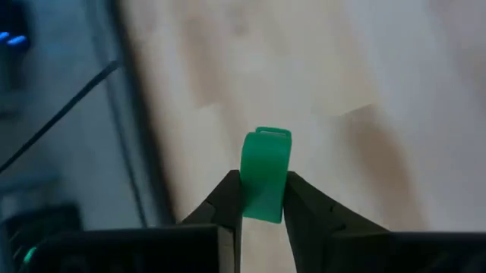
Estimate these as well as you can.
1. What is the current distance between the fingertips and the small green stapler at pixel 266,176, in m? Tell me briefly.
The separation between the fingertips and the small green stapler at pixel 266,176 measures 0.018 metres.
